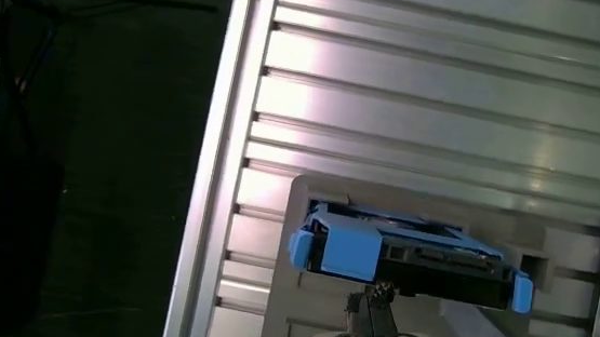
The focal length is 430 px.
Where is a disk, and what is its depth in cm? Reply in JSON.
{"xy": [407, 252], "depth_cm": 20.7}
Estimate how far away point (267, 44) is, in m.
0.36
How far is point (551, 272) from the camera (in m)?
0.32
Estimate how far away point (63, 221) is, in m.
1.13
